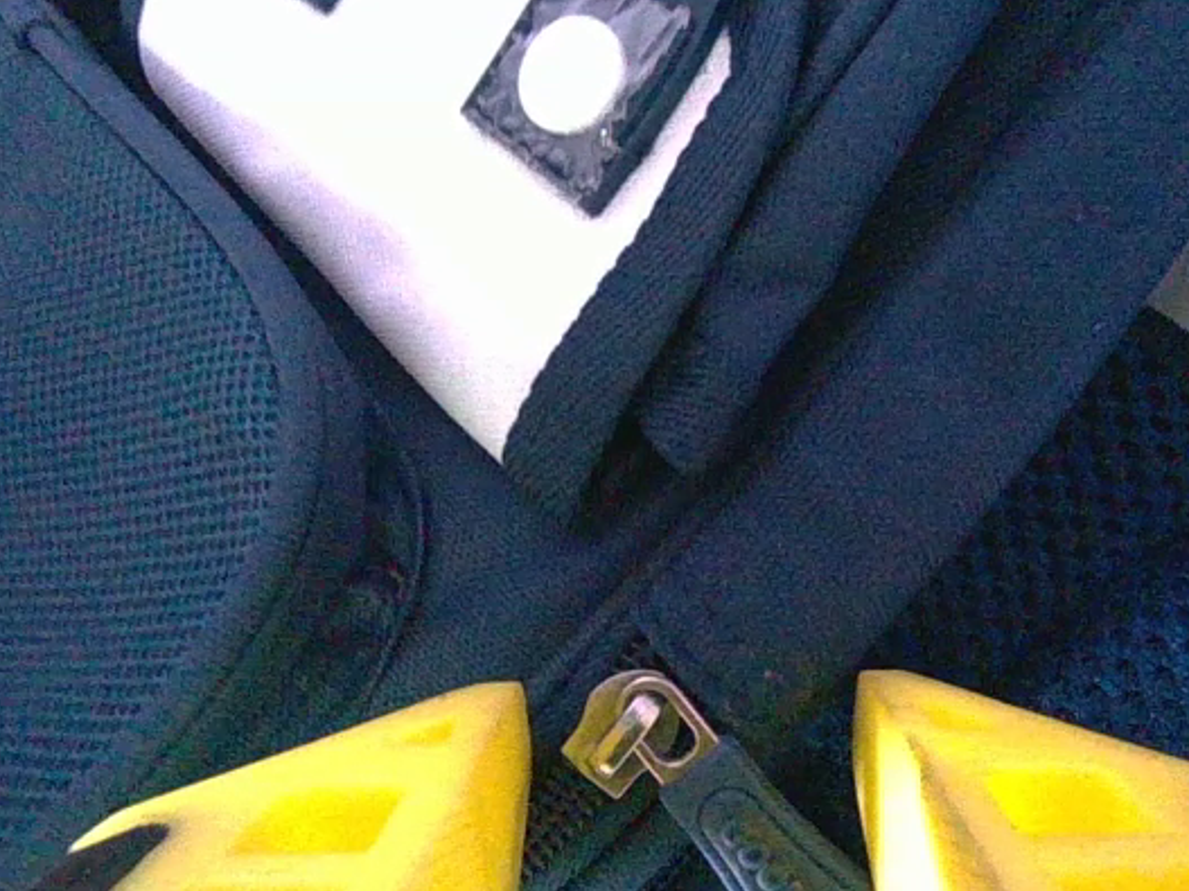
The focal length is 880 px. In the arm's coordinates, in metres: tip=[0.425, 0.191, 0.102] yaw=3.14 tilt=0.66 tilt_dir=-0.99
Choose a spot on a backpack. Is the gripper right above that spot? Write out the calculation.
Backpack: pixel (930, 332)
Where the gripper would land: (693, 715)
Error right in the image ≈ 0.026 m
Error up in the image ≈ 0.039 m
Image right, in the arm's axes = (cos(yaw), sin(yaw)) = (cos(3.14), sin(3.14)) = (-1.000, 0.002)
Image up, in the arm's axes = (-sin(yaw), cos(yaw)) = (-0.002, -1.000)
Move = error right × image right + error up × image up = 0.026 × (-1.000, 0.002) + 0.039 × (-0.002, -1.000) = (-0.026, -0.039) m
Goal = tip + move = (0.425, 0.191) + (-0.026, -0.039) = (0.399, 0.152) m
Distance to move = √((-0.026)² + (-0.039)²) = 0.047 m
Lined up (within 0.02 m)? 0.047 ≥ 0.02, so no
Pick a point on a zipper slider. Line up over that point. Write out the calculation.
Zipper slider: pixel (765, 851)
Where the gripper would land: (693, 715)
Error right in the image ≈ 0.006 m
Error up in the image ≈ -0.015 m
Image right, in the arm's axes = (cos(yaw), sin(yaw)) = (cos(3.14), sin(3.14)) = (-1.000, 0.002)
Image up, in the arm's axes = (-sin(yaw), cos(yaw)) = (-0.002, -1.000)
Move = error right × image right + error up × image up = 0.006 × (-1.000, 0.002) + (-0.015) × (-0.002, -1.000) = (-0.006, 0.015) m
Goal = tip + move = (0.425, 0.191) + (-0.006, 0.015) = (0.419, 0.206) m
Distance to move = √((-0.006)² + 0.015²) = 0.016 m
Lined up to begin with (within 0.02 m)? 0.016 < 0.02, so yes
